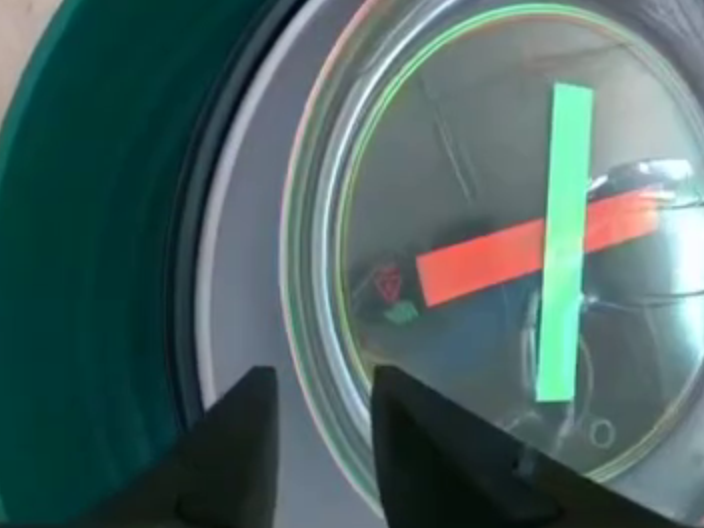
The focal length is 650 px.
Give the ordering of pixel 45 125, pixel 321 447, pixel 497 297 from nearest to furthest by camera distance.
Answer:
1. pixel 45 125
2. pixel 321 447
3. pixel 497 297

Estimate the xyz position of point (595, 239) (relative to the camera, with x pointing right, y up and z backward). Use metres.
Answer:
(0.062, 0.006, -0.177)

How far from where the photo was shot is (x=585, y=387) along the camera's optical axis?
176mm

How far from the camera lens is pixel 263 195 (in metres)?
0.124

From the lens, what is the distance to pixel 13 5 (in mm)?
150

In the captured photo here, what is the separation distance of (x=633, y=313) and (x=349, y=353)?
87 mm

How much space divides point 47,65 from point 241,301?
55mm

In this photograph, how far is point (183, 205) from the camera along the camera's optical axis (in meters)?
0.116

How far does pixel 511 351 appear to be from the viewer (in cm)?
16.5

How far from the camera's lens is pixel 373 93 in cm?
14.5

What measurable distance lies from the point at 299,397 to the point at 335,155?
0.051m

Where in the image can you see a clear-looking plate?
(557, 217)

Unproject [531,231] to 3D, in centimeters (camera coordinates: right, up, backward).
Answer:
(4.3, 0.8, -16.7)

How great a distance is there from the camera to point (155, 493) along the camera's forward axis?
0.198 ft

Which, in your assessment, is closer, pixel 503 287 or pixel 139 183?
pixel 139 183

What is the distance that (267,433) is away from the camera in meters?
0.079

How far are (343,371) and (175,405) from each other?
0.120 feet

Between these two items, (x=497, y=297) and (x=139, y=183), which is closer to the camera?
(x=139, y=183)
